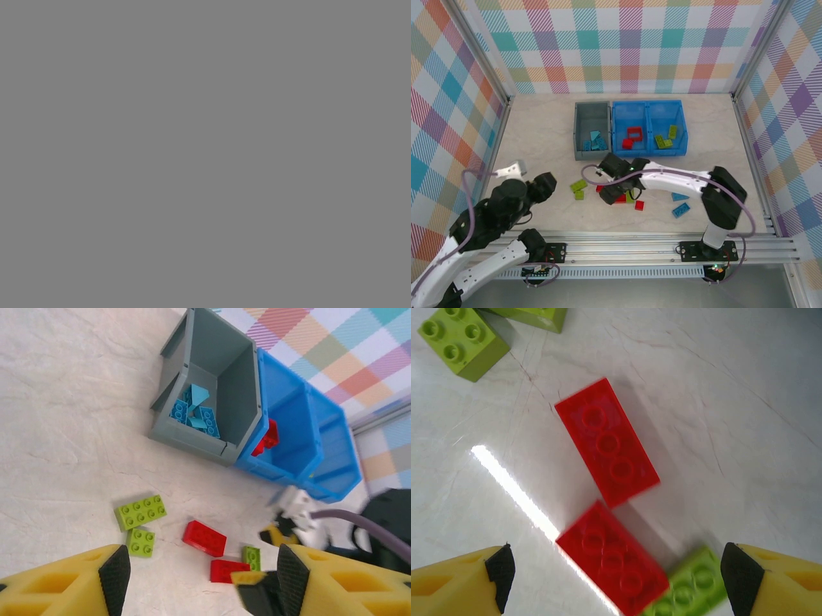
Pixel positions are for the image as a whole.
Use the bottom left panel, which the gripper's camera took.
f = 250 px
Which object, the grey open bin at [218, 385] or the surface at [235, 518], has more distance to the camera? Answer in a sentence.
Of the pair the grey open bin at [218, 385] and the surface at [235, 518], the one farther out is the grey open bin at [218, 385].

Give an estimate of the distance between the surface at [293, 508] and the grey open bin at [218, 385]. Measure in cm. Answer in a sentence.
A straight line from the surface at [293, 508] to the grey open bin at [218, 385] would be 37.6 cm long.

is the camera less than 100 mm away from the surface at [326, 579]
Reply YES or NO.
YES

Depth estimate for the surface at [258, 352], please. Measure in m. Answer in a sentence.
The distance from the camera to the surface at [258, 352] is 0.495 m.

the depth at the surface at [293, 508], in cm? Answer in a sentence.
The surface at [293, 508] appears at a camera distance of 25.4 cm.

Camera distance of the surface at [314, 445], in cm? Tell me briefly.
The surface at [314, 445] sits 48.5 cm from the camera.

